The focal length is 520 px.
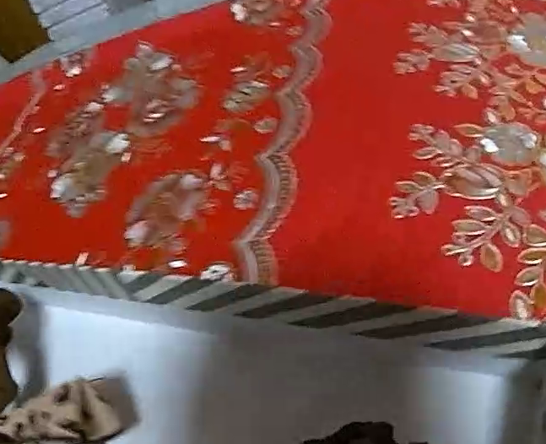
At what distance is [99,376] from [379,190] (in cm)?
14.1

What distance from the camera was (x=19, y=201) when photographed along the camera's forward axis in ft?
1.072

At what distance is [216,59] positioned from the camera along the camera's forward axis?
1.132 ft

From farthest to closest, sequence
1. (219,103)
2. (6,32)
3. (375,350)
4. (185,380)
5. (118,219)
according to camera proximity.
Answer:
(6,32)
(219,103)
(118,219)
(185,380)
(375,350)

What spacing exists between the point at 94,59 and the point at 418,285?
14.26 inches

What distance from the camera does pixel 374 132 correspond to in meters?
0.242

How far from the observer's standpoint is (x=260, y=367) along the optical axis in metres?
0.177

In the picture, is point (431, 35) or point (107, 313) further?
point (431, 35)

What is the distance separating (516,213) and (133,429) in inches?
6.66

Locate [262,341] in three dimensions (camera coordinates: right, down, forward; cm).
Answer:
(-0.4, 4.2, 18.0)

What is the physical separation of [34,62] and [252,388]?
19.30 inches

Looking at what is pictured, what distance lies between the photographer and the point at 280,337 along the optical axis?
174 mm

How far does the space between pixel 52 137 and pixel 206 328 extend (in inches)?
9.88

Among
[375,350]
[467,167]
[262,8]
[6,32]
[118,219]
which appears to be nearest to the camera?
[375,350]

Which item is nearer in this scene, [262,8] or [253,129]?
[253,129]

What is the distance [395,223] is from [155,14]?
1.150ft

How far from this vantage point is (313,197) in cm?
22.7

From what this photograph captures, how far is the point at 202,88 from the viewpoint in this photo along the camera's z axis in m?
0.324

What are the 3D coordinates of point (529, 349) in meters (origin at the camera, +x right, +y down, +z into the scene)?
(0.070, 0.034, 0.126)

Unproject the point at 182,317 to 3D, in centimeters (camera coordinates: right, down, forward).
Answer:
(-3.4, 3.5, 19.1)

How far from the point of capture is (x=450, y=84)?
25.0 cm

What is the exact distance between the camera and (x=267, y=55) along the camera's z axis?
326mm

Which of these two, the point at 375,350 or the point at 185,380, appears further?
the point at 185,380
